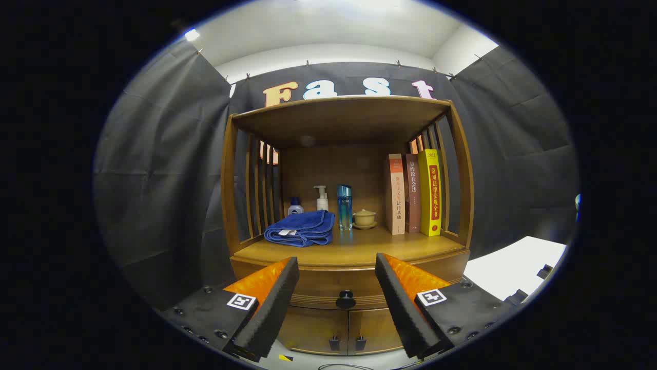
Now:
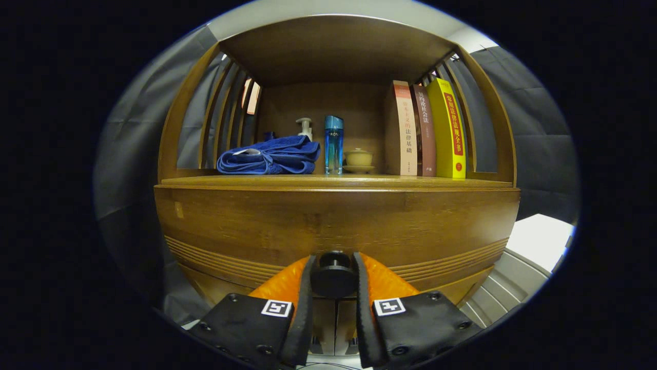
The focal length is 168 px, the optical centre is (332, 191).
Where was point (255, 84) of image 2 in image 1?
[274, 150]
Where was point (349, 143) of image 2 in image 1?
[357, 203]
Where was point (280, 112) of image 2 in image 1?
[298, 176]
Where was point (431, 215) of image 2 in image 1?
hidden
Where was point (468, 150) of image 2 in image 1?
[444, 213]
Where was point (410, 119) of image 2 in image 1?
[400, 192]
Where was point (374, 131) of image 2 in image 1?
[376, 191]
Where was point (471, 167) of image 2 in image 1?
[445, 226]
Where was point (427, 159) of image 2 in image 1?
[413, 220]
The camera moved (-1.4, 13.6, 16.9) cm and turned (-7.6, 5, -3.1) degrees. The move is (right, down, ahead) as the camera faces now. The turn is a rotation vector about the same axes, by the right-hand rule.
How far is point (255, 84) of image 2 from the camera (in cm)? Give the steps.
Same point in image 1: (274, 150)
Lens distortion: too large to triangulate
Estimated depth ≈ 41.2 cm
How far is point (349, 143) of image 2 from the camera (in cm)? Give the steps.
Same point in image 1: (357, 203)
Lens distortion: too large to triangulate
Estimated depth ≈ 50.7 cm
